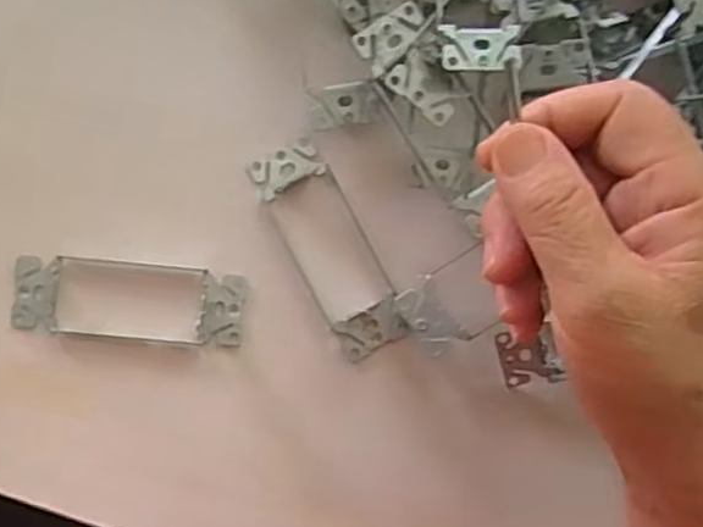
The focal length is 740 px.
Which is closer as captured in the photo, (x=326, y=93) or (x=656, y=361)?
(x=656, y=361)

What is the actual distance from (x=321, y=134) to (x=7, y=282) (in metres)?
0.162

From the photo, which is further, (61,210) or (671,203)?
(61,210)

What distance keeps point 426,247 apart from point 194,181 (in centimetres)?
11.4

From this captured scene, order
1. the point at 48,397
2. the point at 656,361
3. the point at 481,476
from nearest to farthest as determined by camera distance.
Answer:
the point at 656,361, the point at 48,397, the point at 481,476

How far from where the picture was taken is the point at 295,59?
363mm

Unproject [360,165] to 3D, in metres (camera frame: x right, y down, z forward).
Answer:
(0.003, -0.046, 0.365)

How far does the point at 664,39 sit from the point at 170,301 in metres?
0.247

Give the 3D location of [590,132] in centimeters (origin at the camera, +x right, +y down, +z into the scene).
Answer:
(7.8, -4.3, 27.2)

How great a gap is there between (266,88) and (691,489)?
243 mm

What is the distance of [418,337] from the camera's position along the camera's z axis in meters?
0.355

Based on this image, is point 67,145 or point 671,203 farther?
point 67,145

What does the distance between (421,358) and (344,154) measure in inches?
4.06

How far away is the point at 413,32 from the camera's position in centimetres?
35.2

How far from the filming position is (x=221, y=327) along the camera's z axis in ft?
1.117

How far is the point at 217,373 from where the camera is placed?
13.31 inches

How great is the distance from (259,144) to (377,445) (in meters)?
0.154

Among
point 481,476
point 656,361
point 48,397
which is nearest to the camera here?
point 656,361

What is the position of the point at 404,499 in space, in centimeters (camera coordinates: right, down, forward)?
(2.5, 11.4, 35.4)

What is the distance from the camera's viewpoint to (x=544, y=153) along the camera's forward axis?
263mm

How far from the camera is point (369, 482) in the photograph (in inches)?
13.80

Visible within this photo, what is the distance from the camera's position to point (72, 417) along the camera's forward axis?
0.323 m

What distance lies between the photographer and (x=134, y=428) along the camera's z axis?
32.7cm
